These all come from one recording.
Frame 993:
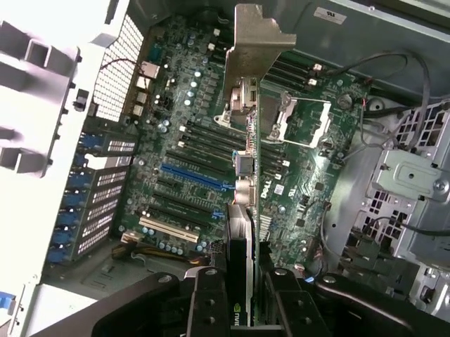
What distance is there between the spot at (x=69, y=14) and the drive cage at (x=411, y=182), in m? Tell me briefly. Estimated: 0.507 meters.
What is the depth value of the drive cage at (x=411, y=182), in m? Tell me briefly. 0.314 meters.
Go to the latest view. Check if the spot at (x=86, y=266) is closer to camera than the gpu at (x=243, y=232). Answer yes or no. No
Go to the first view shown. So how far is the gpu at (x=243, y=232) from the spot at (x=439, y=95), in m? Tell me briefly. I'd say 0.383 meters.
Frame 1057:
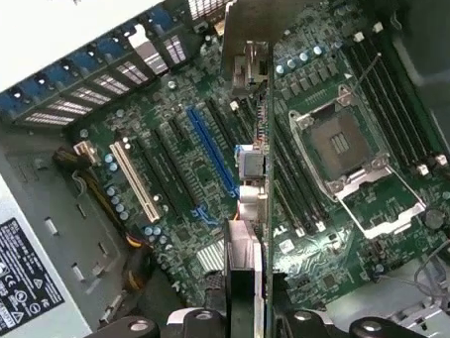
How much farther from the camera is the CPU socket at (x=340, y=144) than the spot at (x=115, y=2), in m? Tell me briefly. by 0.155 meters
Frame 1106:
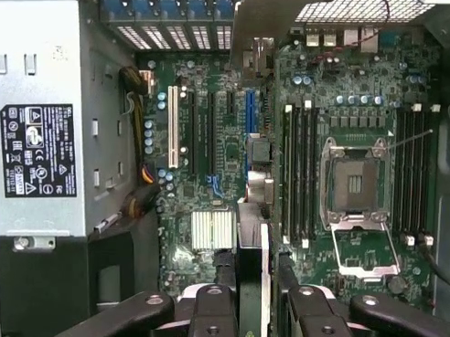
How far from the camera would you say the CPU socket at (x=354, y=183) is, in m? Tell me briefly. Roughly 0.392 meters from the viewpoint.
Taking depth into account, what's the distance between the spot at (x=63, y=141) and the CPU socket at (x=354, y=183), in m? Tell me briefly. They're about 0.293 meters apart.
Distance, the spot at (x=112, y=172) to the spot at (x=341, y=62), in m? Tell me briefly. About 0.260 meters apart.
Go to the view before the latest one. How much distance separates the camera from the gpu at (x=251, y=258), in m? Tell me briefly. About 0.137 meters.
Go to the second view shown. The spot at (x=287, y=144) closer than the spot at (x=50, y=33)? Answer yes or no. No
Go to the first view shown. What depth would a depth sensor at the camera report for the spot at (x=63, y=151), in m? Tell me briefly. Depth: 0.243 meters.
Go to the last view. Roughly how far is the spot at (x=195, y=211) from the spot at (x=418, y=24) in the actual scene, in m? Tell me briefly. Best guess: 0.295 meters.
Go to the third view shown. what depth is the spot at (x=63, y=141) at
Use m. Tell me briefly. The camera is 0.248 meters from the spot at (x=63, y=141).
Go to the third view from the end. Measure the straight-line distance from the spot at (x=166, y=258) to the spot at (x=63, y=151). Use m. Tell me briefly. roughly 0.213 meters
